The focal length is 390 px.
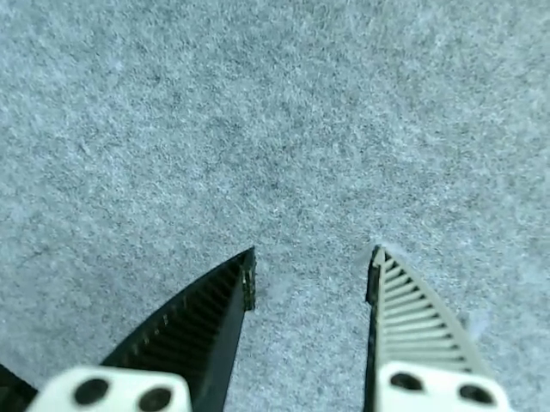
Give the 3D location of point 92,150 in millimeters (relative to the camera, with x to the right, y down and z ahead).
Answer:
(-74, -23, 157)

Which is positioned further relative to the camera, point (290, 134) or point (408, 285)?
point (290, 134)

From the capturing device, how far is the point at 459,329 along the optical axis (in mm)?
90

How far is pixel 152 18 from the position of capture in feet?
0.459

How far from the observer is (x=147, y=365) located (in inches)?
3.17

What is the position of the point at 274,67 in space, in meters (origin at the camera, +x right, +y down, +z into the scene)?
(0.000, -0.052, 0.143)

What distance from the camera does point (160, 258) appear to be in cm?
17.3

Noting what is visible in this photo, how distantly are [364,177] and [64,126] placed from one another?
0.397 feet

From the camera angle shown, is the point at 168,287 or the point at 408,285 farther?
the point at 168,287

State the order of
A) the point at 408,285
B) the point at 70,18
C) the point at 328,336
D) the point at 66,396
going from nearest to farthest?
the point at 66,396 → the point at 408,285 → the point at 70,18 → the point at 328,336

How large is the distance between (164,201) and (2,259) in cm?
8.2

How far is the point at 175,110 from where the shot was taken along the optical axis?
150 mm

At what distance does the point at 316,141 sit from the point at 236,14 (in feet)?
0.176

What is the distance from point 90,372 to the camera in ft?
0.245

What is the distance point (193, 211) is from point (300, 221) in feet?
0.149

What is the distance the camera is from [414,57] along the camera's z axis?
14.0 centimetres

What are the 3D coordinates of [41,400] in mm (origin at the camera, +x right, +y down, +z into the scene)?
(-41, 34, 68)

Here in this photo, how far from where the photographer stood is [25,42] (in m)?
0.145

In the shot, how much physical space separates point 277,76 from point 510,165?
0.096m

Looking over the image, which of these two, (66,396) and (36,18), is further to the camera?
(36,18)

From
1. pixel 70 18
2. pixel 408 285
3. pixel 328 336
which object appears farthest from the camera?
pixel 328 336

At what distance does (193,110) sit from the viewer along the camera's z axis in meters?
0.150

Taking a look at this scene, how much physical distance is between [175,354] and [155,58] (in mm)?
108
